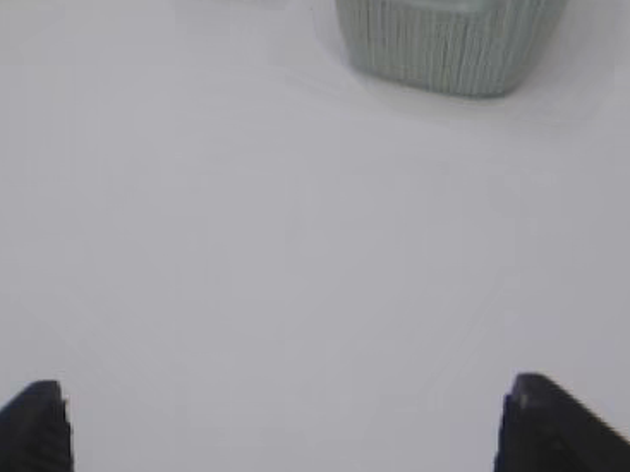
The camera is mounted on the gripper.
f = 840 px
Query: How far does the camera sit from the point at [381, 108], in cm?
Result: 56.4
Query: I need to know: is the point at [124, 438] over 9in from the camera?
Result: Yep
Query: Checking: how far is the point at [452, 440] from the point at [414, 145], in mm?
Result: 208
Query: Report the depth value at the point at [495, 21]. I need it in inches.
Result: 20.1
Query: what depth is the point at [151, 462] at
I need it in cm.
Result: 39.2
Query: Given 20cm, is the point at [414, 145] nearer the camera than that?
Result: Nope
